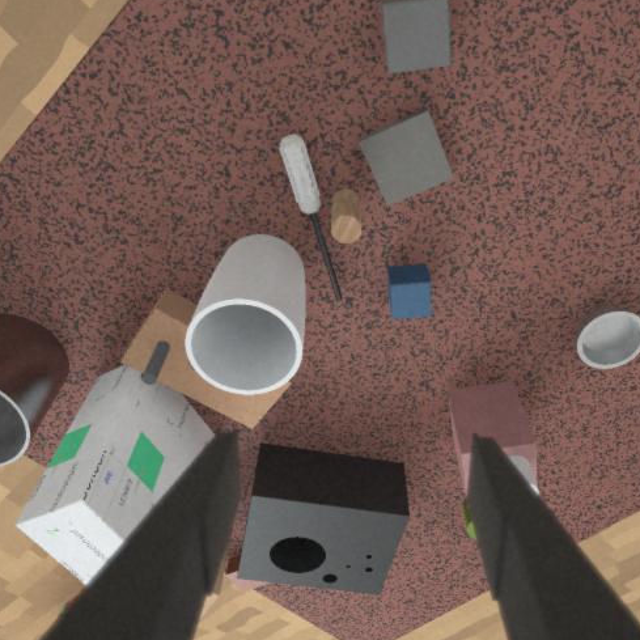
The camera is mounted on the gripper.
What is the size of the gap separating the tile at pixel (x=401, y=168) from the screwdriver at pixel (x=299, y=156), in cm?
3.6

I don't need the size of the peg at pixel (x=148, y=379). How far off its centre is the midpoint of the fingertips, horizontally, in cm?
23.1

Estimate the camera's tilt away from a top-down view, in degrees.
32

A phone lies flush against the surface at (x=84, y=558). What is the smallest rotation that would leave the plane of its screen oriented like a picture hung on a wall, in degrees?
90

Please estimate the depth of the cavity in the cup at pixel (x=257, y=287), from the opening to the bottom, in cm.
9.9

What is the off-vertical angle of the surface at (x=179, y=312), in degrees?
1

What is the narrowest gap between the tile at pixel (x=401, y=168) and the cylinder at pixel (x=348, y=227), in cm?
1.7

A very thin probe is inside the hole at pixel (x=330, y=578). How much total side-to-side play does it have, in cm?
1.4

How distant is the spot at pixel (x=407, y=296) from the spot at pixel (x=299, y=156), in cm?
12.9

